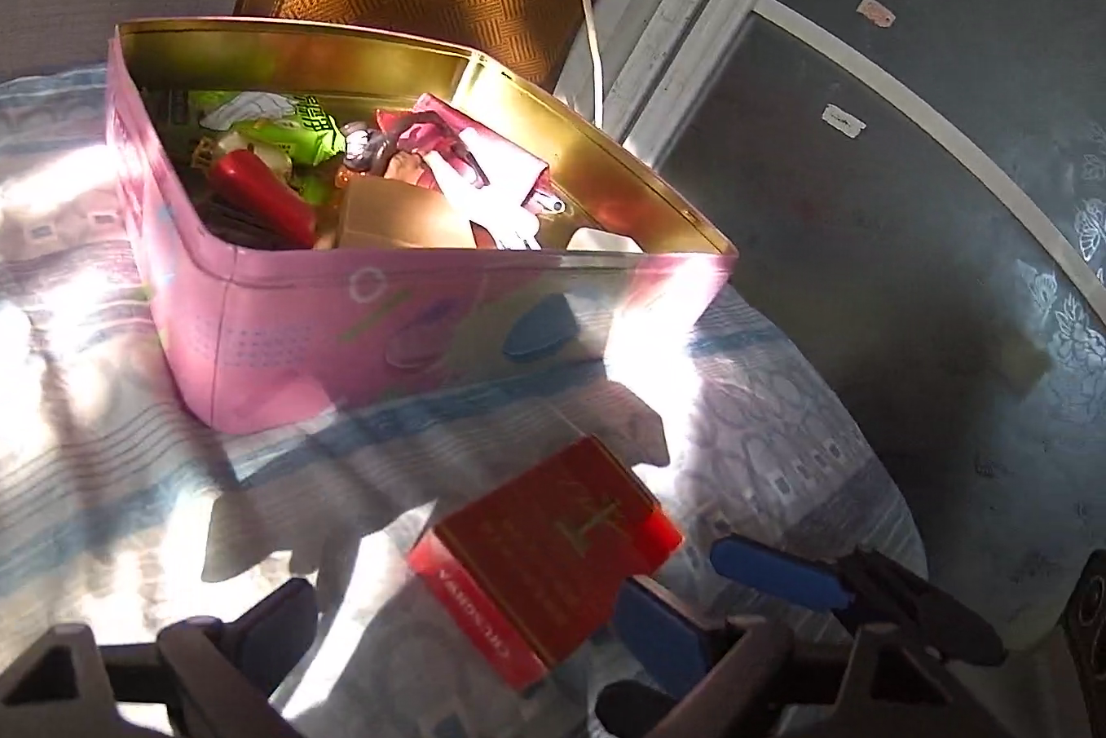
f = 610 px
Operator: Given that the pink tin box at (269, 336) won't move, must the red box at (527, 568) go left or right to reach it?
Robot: left
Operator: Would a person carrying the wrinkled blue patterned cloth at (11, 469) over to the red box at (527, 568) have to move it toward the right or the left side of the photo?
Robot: right
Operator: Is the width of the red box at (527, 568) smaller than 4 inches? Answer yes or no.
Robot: yes
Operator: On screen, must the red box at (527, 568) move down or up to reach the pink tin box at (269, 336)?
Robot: up
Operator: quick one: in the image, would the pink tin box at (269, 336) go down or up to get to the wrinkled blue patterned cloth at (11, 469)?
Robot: down
